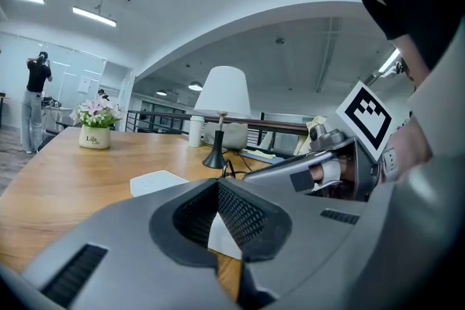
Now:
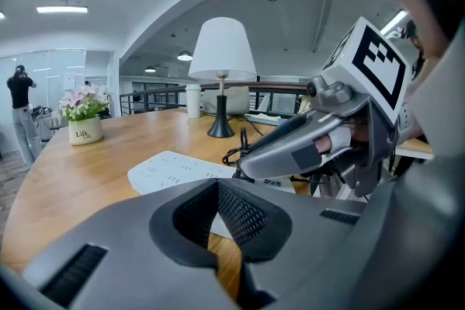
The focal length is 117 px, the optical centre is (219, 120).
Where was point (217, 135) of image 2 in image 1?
[211, 165]
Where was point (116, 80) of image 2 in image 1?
[127, 95]
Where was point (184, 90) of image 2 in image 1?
[189, 119]
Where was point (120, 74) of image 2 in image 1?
[133, 91]
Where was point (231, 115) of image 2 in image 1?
[229, 148]
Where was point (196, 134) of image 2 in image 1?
[192, 161]
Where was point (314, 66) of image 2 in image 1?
[317, 105]
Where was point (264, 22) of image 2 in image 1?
[271, 63]
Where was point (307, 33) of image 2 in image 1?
[311, 74]
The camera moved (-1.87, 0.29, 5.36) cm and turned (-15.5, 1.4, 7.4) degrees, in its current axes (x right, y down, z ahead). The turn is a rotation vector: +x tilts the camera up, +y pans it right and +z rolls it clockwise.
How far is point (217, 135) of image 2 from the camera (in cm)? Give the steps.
In image 1: (211, 165)
Lens distortion: small
With the camera's turn undone = (211, 165) rotated by (15.5, -1.4, -7.4) degrees = (212, 132)
Shift in x = 212 - 217 = -5 px, too small to triangulate
Depth by eye ~ 37.2 cm
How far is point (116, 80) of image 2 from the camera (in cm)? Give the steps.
In image 1: (127, 95)
Lens distortion: too large to triangulate
Depth by eye ~ 275.8 cm
